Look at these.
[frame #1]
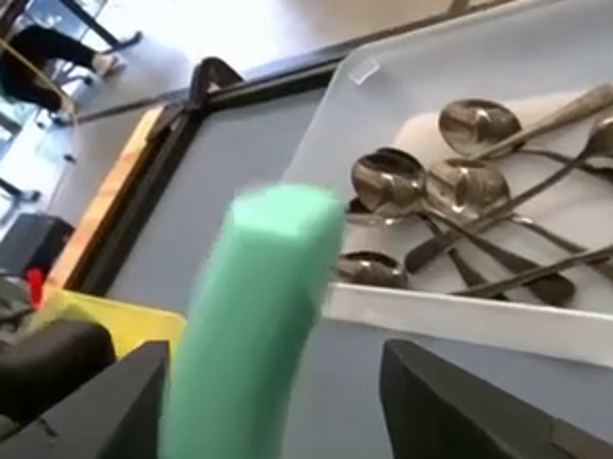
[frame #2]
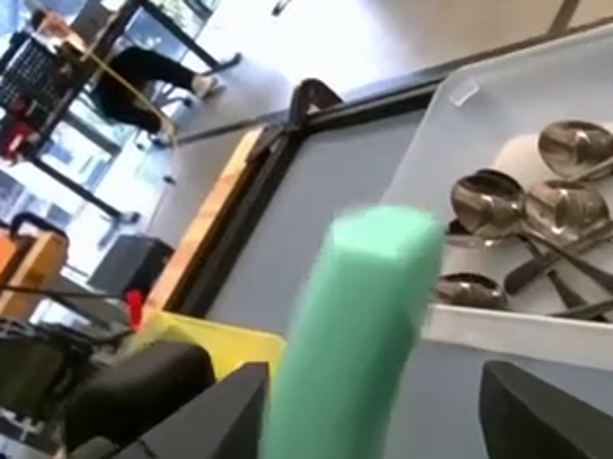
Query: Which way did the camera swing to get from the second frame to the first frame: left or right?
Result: Right
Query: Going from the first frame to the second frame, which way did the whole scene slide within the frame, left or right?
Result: Right
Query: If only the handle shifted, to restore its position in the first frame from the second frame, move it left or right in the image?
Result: Left
